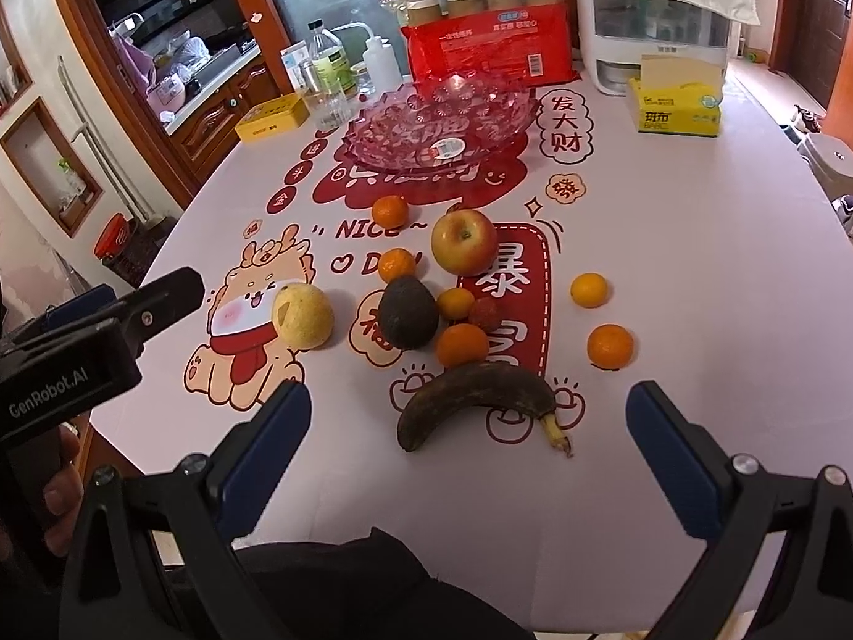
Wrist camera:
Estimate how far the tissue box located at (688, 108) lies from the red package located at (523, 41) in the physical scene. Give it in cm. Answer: Approximately 29cm.
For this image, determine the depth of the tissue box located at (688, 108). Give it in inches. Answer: Around 17in.
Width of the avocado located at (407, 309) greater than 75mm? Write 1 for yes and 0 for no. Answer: 0
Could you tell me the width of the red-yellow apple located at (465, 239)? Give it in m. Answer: roughly 0.06m
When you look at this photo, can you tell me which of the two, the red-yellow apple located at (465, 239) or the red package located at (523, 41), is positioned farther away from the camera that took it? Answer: The red package, by depth.
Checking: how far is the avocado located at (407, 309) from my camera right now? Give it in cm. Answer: I'd say 32cm.
